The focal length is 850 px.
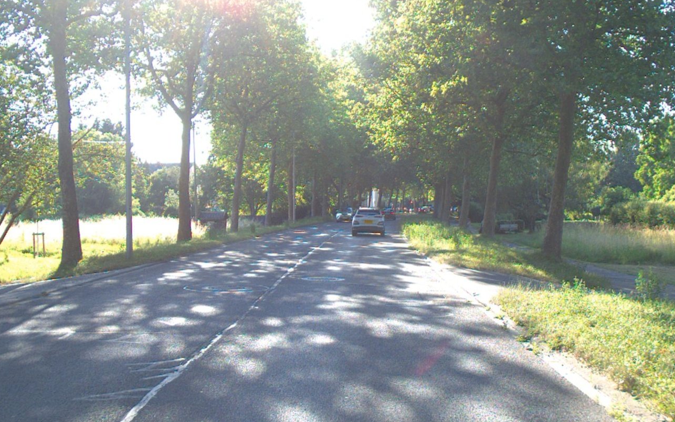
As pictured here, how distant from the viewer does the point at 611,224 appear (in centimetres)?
5945

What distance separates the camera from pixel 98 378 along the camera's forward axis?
301 inches

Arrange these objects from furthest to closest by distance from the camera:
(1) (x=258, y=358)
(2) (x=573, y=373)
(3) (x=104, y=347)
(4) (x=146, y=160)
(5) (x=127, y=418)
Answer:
(4) (x=146, y=160) → (3) (x=104, y=347) → (1) (x=258, y=358) → (2) (x=573, y=373) → (5) (x=127, y=418)

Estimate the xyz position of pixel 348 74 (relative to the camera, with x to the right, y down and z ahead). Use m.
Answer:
(0.54, -6.29, 40.87)

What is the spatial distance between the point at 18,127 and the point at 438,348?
1030 inches

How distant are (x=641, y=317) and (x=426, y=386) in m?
4.04

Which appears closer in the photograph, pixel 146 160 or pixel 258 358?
pixel 258 358

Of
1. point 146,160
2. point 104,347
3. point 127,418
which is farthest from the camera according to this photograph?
point 146,160

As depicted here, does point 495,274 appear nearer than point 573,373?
No

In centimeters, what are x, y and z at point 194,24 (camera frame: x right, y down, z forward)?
(-528, -657, 3157)

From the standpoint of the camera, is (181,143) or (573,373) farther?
(181,143)

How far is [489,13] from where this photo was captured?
2008 cm

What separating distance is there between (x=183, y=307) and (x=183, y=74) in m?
28.3

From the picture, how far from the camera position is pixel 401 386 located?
291 inches

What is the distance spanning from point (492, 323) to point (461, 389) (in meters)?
4.35

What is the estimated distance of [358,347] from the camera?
31.1 feet

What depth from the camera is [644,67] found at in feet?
82.0

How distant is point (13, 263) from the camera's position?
129ft

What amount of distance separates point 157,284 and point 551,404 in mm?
11492

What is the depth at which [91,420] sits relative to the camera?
6203 millimetres

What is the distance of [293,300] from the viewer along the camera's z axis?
14219 millimetres

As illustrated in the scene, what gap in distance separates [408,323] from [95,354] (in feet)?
14.1

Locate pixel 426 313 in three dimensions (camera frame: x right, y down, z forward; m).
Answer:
(1.36, 1.48, 12.77)
